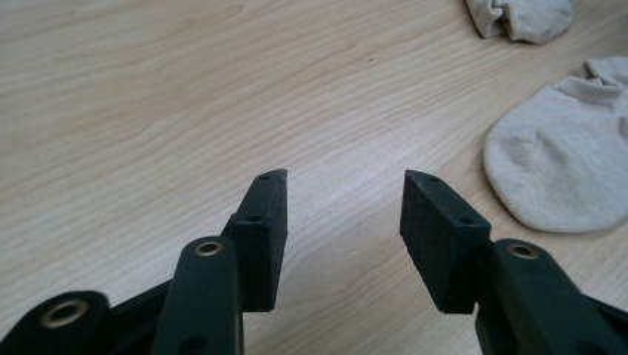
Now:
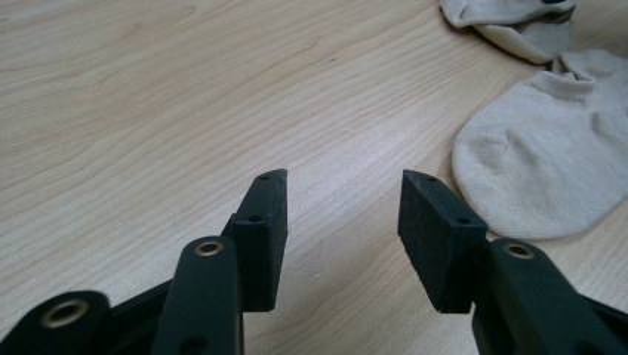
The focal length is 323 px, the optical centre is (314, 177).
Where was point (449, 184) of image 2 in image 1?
[478, 179]
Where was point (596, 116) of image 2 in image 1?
[622, 120]
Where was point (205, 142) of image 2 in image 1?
[253, 128]
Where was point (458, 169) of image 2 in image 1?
[489, 165]
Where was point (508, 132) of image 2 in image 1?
[538, 132]
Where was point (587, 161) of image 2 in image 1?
[616, 164]
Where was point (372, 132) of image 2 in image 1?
[408, 127]
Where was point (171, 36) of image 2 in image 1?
[220, 32]
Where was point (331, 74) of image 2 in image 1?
[369, 73]
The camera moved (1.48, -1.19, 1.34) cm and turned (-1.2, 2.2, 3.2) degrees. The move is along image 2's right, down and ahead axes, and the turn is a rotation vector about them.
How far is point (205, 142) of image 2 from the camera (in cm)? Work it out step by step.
Match in image 1: (253, 128)
Lens distortion: small
Corrected for the turn = (253, 128) rotated by (1.2, -2.2, -3.2) degrees = (237, 125)
Disparity in x = 237 − 205 = 32 px
Pixels from centre = 237 − 314 = -77 px
Depth = (focal length × move right − pixels from centre × move ahead) ÷ disparity = (323 × 1.48 − (-77) × 1.34) ÷ 32 = (478.04 − (-103.18)) ÷ 32 = 581.22 ÷ 32 = 18.2 cm
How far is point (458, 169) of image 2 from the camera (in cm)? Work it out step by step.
Match in image 1: (489, 165)
Lens distortion: small
Corrected for the turn = (489, 165) rotated by (1.2, -2.2, -3.2) degrees = (472, 149)
Disparity in y = 149 − 169 = -20 px
Pixels from centre = 149 − 177 = -28 px
Depth = (focal length × move down − pixels from centre × move ahead) ÷ disparity = (323 × (-1.19) − (-28) × 1.34) ÷ (-20) = (-384.37 − (-37.52)) ÷ (-20) = -346.85 ÷ (-20) = 17.3 cm
